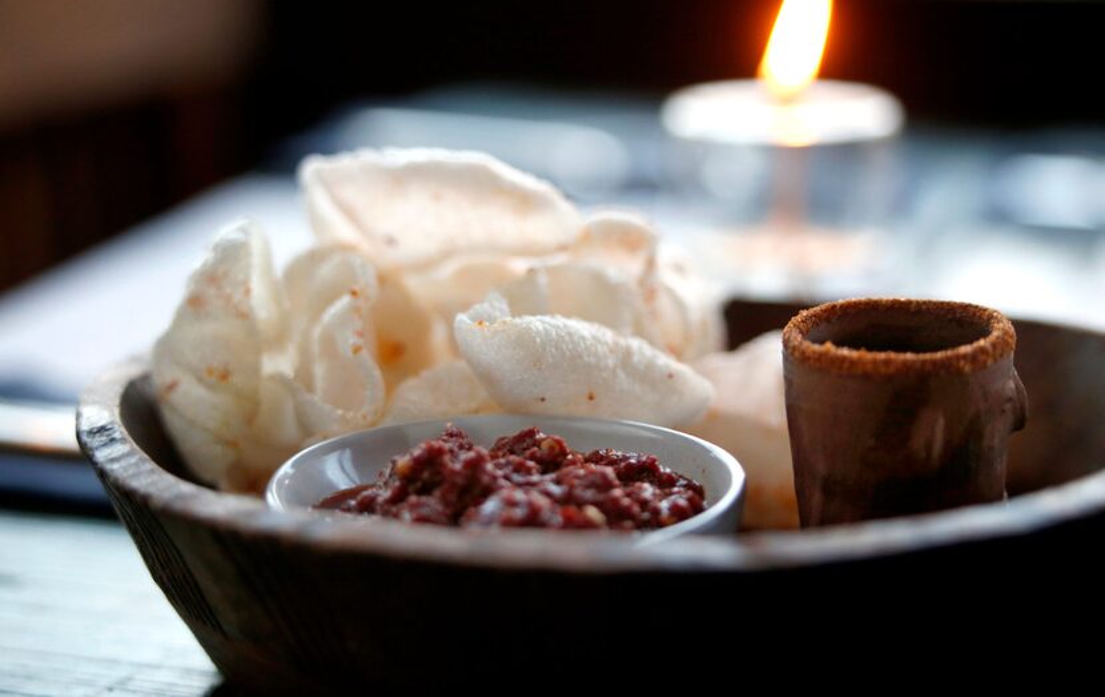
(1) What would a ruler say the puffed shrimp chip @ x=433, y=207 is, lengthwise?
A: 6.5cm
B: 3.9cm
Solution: A
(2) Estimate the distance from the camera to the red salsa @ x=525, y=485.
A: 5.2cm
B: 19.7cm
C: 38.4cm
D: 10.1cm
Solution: C
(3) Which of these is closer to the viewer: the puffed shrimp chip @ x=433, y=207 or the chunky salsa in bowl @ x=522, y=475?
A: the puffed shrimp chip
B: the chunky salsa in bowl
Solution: B
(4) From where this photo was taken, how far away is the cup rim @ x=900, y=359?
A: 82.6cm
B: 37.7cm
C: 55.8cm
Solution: B
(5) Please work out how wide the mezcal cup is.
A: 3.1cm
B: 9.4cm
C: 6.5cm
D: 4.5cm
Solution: D
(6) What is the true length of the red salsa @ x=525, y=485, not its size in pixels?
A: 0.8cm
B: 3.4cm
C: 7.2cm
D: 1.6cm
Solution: C
